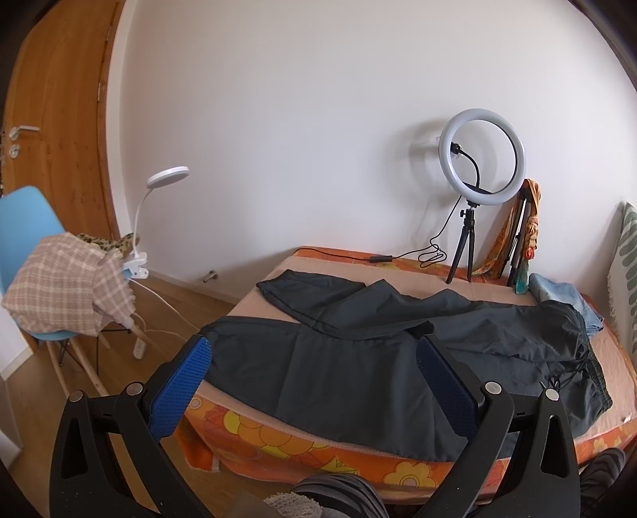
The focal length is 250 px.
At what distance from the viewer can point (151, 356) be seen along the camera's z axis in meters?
0.696

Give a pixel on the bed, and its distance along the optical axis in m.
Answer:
[287,442], 0.237 m

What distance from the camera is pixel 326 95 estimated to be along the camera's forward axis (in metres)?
0.525

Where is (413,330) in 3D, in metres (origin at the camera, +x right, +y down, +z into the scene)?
(0.163, 0.110, 0.380)

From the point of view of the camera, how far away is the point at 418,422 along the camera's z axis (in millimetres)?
229

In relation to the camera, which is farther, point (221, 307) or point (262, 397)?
point (221, 307)

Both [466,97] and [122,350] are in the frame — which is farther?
[122,350]

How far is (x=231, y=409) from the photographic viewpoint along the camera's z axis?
0.879 ft

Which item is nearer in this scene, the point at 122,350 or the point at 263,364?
the point at 263,364

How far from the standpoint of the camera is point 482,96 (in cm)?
38.3

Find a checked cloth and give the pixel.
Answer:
(60, 287)

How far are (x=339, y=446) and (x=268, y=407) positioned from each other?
99 millimetres

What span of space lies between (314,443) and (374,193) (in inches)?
22.81

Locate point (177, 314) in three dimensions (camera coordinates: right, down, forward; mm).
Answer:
(-599, 217, 938)

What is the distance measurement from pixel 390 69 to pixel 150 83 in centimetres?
92.5

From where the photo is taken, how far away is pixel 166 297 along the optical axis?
3.428 ft

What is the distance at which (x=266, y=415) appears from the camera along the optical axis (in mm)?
262

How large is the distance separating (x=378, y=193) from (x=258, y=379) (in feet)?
1.739

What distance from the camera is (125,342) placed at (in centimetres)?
73.0
